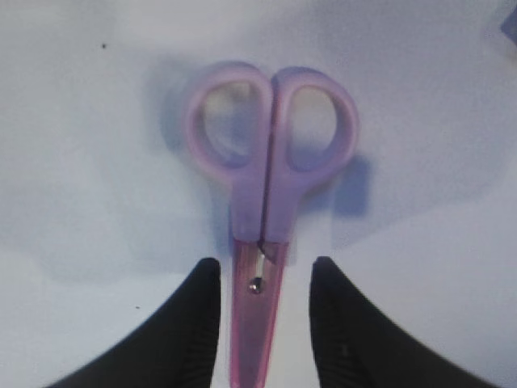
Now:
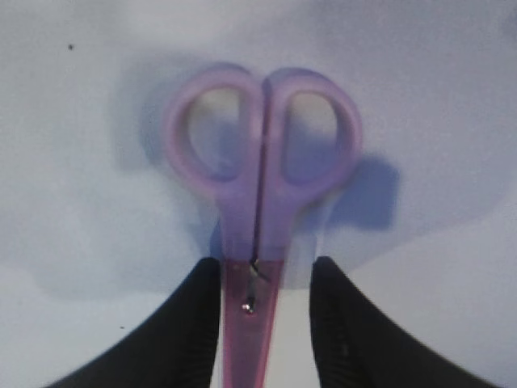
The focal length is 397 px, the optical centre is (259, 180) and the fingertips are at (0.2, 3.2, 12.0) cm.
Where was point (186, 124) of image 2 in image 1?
[202, 117]
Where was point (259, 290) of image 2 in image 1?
[265, 271]
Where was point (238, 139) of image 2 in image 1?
[248, 130]
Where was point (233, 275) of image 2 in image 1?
[241, 256]
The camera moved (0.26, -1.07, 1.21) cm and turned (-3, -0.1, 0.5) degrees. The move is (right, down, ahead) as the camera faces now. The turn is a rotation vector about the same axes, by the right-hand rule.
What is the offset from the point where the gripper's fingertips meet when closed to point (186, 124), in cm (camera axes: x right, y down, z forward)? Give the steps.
In image 1: (202, 117)
Lens distortion: small
Without the rotation = (202, 117) rotated by (3, 0.1, -0.5) degrees = (202, 96)
Disparity in y = 96 - 124 = -28 px
Pixels from centre = 96 - 180 = -84 px
Depth = (focal length * move down - pixels from centre * move ahead) / disparity = (397 * (-1.07) - (-84) * 1.21) / (-28) = (-424.79 - (-101.64)) / (-28) = -323.15 / (-28) = 11.5 cm
Right of the camera = (x - centre x) * depth / focal length = (186 - 259) * 11.5 / 397 = -2.1 cm
Down from the camera = (y - centre y) * depth / focal length = (124 - 180) * 11.5 / 397 = -1.6 cm
Offset = (right, down, depth) - fingertips = (-2.1, -1.6, 11.5) - (0.2, 3.2, 12.0) = (-2.3, -4.8, -0.5) cm
Between the fingers? no
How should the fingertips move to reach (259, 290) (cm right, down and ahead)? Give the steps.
In image 1: (265, 271)
Lens distortion: small
Without the rotation = (265, 271) rotated by (3, 0.1, -0.5) degrees = (266, 249)
Disparity in y = 249 - 290 = -41 px
Pixels from centre = 249 - 180 = 69 px
Depth = (focal length * move down - pixels from centre * move ahead) / disparity = (397 * (-1.07) - 69 * 1.21) / (-41) = (-424.79 - 83.49) / (-41) = -508.28 / (-41) = 12.4 cm
Right of the camera = (x - centre x) * depth / focal length = (259 - 259) * 12.4 / 397 = 0.0 cm
Down from the camera = (y - centre y) * depth / focal length = (290 - 180) * 12.4 / 397 = 3.4 cm
Offset = (right, down, depth) - fingertips = (0.0, 3.4, 12.4) - (0.2, 3.2, 12.0) = (-0.2, 0.2, 0.4) cm
Between the fingers? yes
